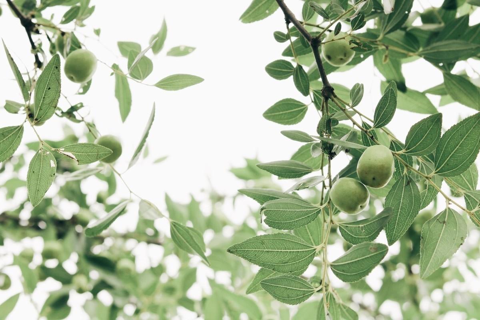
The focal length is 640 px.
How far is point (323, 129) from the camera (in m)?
0.389
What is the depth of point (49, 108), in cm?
41.4
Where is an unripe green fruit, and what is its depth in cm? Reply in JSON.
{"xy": [376, 166], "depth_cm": 36.9}
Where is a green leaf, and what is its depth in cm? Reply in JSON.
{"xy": [276, 252], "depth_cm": 38.8}
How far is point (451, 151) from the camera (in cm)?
37.8
